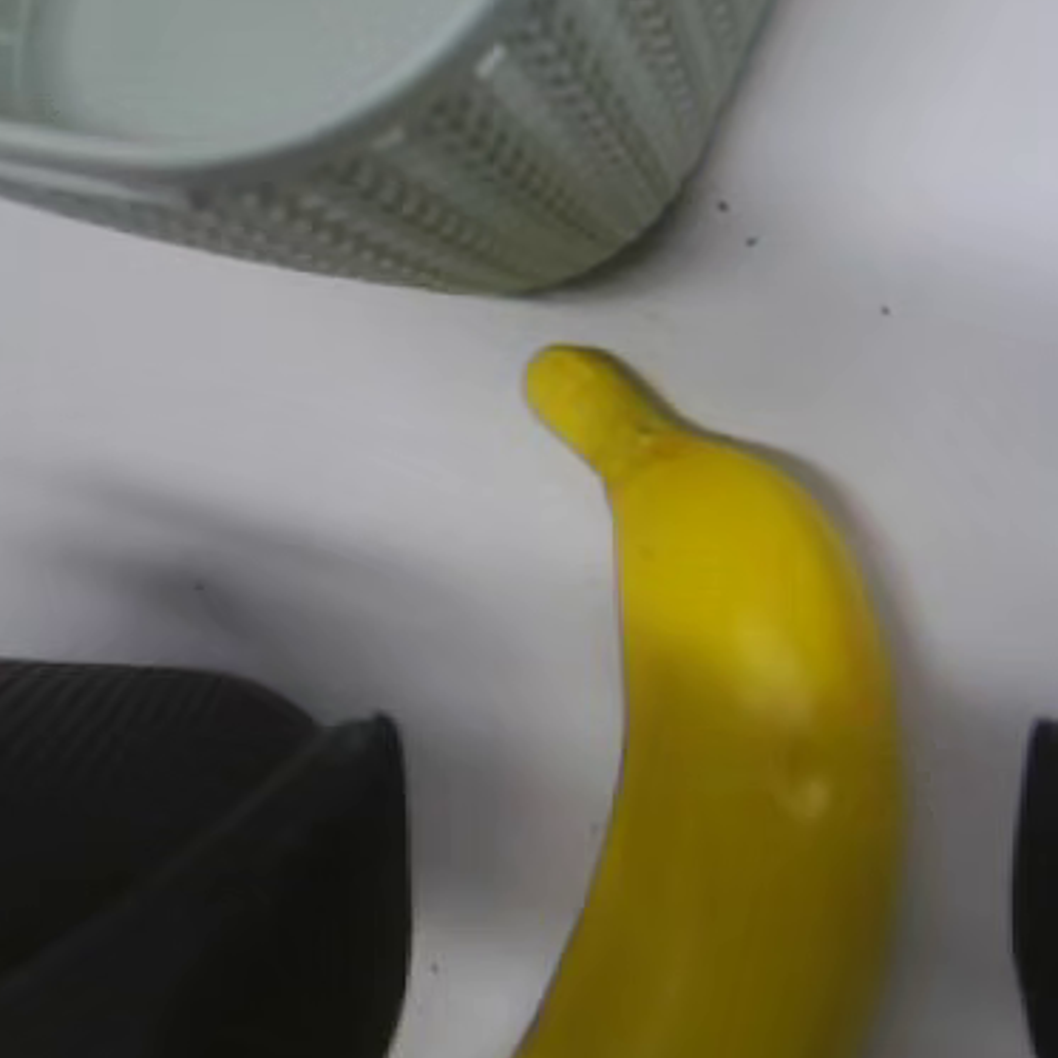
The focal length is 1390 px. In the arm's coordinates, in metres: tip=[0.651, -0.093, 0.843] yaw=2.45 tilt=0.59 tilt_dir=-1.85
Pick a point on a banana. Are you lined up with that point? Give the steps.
Banana: pixel (696, 1031)
Going straight down, the gripper lands at: (799, 815)
Gap right in the picture ~ -0.012 m
Gap up in the picture ~ -0.024 m
Picture right, in the arm's axes = (cos(yaw), sin(yaw)) = (cos(2.45), sin(2.45)) = (-0.770, 0.638)
Picture up, in the arm's axes = (-sin(yaw), cos(yaw)) = (-0.638, -0.770)
Move = gap right * picture right + gap up * picture up = -0.012 * (-0.770, 0.638) + (-0.024) * (-0.638, -0.770) = (0.025, 0.011) m
Target = tip + move = (0.651, -0.093) + (0.025, 0.011) = (0.676, -0.082) m
Length of the move = sqrt(0.025**2 + 0.011**2) = 0.027 m
Lined up (within 0.02 m)? 0.027 >= 0.02, so no
